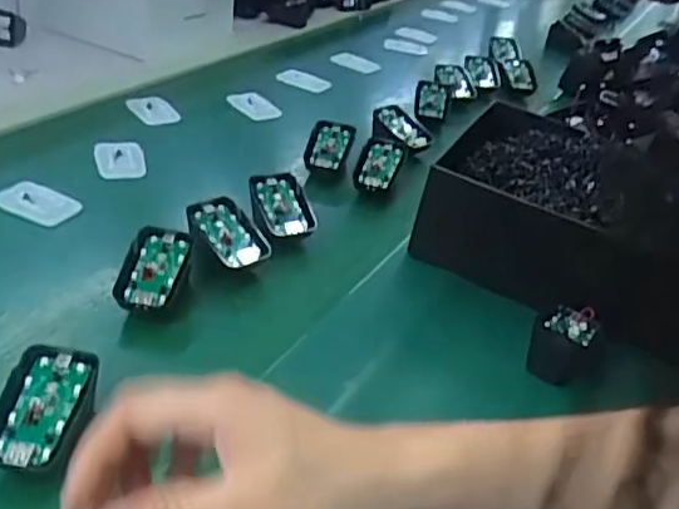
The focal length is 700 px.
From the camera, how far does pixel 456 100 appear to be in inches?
35.19

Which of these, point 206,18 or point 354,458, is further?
point 206,18

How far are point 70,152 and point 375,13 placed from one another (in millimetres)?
762

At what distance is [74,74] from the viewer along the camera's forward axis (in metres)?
0.892

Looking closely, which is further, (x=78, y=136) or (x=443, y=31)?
(x=443, y=31)

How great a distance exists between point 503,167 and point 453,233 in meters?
0.070

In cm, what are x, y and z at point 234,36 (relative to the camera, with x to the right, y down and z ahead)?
(-14.9, -30.8, 97.9)

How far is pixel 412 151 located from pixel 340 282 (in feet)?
0.770

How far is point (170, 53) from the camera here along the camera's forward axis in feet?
2.961

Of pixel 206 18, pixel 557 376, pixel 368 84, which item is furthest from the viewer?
pixel 368 84

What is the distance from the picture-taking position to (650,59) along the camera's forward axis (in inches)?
39.73

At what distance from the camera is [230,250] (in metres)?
0.535

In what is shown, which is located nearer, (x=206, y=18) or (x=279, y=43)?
(x=206, y=18)

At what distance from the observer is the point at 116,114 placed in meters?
0.729

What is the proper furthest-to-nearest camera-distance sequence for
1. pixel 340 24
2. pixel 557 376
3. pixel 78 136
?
pixel 340 24 → pixel 78 136 → pixel 557 376

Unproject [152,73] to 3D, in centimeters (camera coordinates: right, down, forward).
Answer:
(-24.5, -23.8, 90.8)

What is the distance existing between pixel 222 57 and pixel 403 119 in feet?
1.032

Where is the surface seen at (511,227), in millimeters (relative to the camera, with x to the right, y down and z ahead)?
(142, -22, 576)

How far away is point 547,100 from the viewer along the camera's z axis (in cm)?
100.0

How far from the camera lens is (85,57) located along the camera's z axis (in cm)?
87.4

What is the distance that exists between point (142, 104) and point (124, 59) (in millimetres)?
150

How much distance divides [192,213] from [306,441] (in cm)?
31.1

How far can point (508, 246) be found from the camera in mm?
582
